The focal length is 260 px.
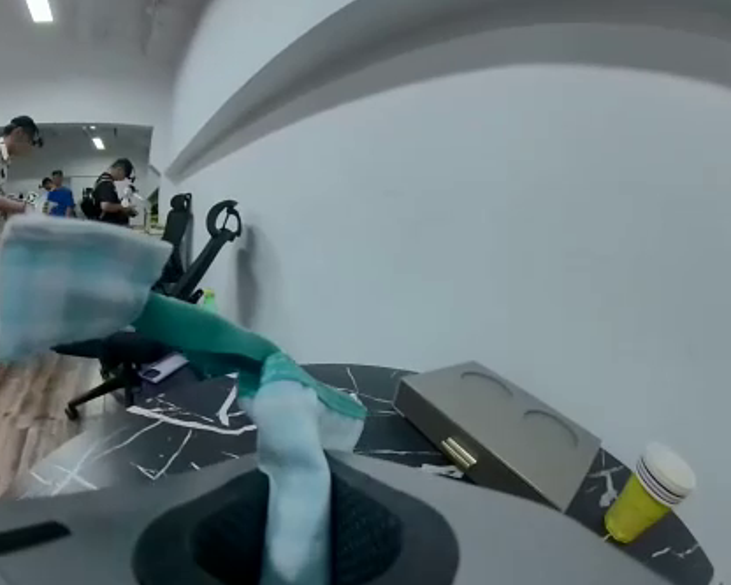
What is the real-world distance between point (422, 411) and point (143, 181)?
4558mm

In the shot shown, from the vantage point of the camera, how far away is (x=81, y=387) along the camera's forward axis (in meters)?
0.923

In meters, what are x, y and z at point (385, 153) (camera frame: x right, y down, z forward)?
(0.059, -0.343, 0.639)

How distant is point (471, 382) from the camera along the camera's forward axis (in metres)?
0.386

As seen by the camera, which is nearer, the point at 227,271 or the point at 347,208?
the point at 347,208

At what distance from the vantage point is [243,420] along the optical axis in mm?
268

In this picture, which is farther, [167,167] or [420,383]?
[167,167]

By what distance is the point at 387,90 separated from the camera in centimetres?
61.6

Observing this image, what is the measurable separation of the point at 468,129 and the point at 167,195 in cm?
352.2

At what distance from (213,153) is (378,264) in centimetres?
171.2

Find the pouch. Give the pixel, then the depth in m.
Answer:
(187, 338), 0.083 m

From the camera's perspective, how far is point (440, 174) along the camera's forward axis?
0.547m

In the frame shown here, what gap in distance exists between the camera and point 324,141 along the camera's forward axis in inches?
31.23

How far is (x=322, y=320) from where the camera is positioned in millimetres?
835

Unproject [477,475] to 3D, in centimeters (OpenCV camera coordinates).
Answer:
(12.9, 19.1, 24.7)

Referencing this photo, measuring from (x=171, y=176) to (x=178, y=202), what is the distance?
0.802 meters

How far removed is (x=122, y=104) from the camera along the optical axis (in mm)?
2033

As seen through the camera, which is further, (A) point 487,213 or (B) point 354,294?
(B) point 354,294
